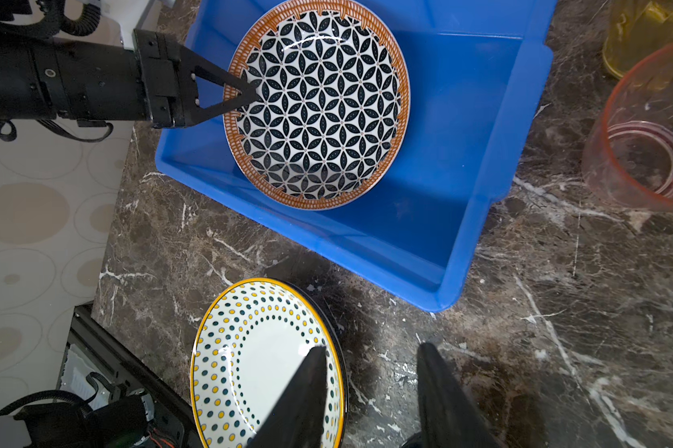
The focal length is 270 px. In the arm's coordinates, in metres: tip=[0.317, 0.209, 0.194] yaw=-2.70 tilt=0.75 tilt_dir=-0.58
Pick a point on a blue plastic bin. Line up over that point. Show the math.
Blue plastic bin: pixel (467, 20)
Where the gripper would land: (428, 309)
Offset right in the image ~ 0.029 m
Offset up in the image ~ 0.236 m
Image right, in the arm's axes = (cos(yaw), sin(yaw)) = (cos(-2.70), sin(-2.70)) = (-0.904, -0.427)
Image up, in the arm's axes = (-sin(yaw), cos(yaw)) = (0.427, -0.904)
Move = offset right * image right + offset up * image up = 0.029 * (-0.904, -0.427) + 0.236 * (0.427, -0.904) = (0.075, -0.226) m
Target = tip + move = (0.317, 0.209) + (0.075, -0.226) = (0.392, -0.017) m
Distance to move = sqrt(0.075**2 + (-0.226)**2) = 0.238 m
Lined up to begin with (within 0.02 m)? 0.238 >= 0.02, so no
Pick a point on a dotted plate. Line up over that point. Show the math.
Dotted plate: pixel (261, 328)
Where the gripper would land: (428, 309)
Offset right in the image ~ -0.223 m
Offset up in the image ~ -0.053 m
Image right, in the arm's axes = (cos(yaw), sin(yaw)) = (cos(-2.70), sin(-2.70)) = (-0.904, -0.427)
Image up, in the arm's axes = (-sin(yaw), cos(yaw)) = (0.427, -0.904)
Move = offset right * image right + offset up * image up = -0.223 * (-0.904, -0.427) + (-0.053) * (0.427, -0.904) = (0.179, 0.143) m
Target = tip + move = (0.317, 0.209) + (0.179, 0.143) = (0.496, 0.352) m
Distance to move = sqrt(0.179**2 + 0.143**2) = 0.229 m
Lined up to begin with (within 0.02 m)? 0.229 >= 0.02, so no
